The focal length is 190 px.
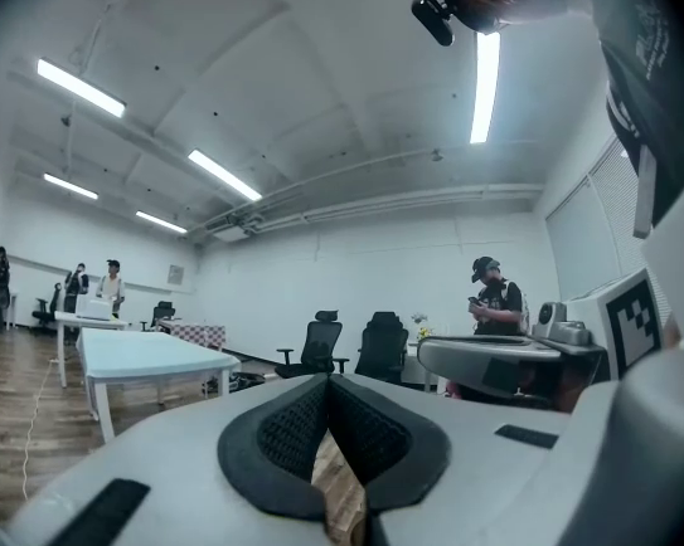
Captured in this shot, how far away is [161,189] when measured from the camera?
2898 mm

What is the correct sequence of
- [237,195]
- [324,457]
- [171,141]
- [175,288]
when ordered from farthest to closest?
[175,288] > [237,195] > [171,141] > [324,457]

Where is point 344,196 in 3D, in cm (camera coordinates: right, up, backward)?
(5.9, 143.8, -346.3)

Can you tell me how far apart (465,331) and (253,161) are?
14.351 ft

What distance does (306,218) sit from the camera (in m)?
3.25

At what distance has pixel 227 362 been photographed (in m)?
0.98

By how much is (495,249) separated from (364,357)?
8.217ft

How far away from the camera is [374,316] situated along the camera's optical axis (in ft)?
8.83

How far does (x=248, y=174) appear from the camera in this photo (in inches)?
126.04

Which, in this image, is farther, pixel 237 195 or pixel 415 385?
pixel 237 195

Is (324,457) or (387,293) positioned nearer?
(324,457)

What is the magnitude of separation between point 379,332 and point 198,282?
5605 millimetres

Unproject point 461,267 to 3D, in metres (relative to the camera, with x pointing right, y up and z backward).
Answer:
(1.795, 0.096, -2.634)

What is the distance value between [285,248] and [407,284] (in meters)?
2.56

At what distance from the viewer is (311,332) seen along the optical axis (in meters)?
2.36

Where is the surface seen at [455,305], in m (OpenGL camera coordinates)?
(1.643, -0.450, -2.537)

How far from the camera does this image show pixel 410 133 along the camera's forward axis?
2.55 metres

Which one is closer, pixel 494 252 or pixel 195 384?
pixel 195 384

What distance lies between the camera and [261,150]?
2634mm

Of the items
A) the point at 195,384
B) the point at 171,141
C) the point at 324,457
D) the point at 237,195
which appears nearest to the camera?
the point at 324,457

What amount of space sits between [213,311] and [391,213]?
4.83 m

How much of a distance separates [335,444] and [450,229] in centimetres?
317.5

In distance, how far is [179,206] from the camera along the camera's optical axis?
3.59 meters
